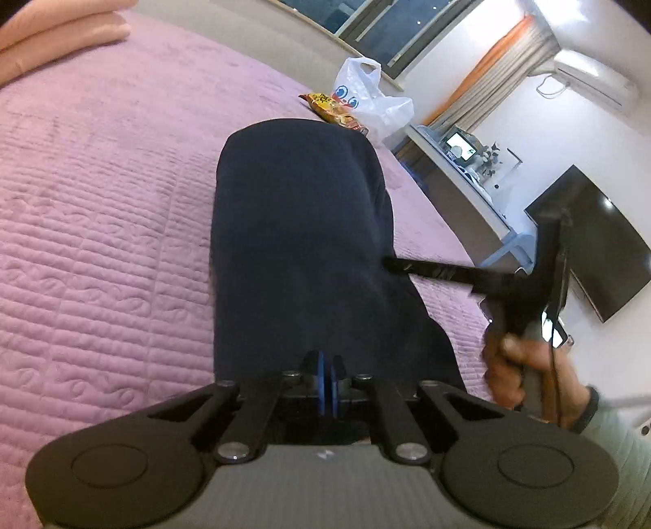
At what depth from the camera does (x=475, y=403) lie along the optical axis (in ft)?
0.257

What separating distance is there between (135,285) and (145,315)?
0.074 feet

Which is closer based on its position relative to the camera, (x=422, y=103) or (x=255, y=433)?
(x=255, y=433)

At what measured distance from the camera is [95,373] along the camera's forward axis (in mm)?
115

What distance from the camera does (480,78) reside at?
1.878m

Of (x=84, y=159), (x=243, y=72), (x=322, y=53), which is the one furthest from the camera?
(x=322, y=53)

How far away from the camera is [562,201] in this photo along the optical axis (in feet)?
4.977

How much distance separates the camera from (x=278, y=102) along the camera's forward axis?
744 mm

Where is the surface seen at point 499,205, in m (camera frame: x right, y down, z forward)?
(1.319, -0.622, 1.986)

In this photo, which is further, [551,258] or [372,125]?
[372,125]

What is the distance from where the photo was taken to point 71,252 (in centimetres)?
14.0

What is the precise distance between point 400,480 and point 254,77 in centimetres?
112.2

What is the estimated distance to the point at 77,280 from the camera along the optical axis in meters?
0.135

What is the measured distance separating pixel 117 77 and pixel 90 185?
1.048ft

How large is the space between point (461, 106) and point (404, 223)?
226.3cm

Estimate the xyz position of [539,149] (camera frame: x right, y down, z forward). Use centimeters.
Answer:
(164.0, -105.7, 171.9)

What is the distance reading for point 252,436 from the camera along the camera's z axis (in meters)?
0.063

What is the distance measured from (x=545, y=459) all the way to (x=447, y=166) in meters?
2.091

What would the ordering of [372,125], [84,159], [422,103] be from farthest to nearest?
[422,103] > [372,125] > [84,159]

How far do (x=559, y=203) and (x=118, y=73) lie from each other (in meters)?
2.280

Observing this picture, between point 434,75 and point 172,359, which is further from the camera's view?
point 434,75

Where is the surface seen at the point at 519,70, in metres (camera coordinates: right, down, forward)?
(1.713, -1.917, 1.738)

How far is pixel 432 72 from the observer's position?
192.7cm
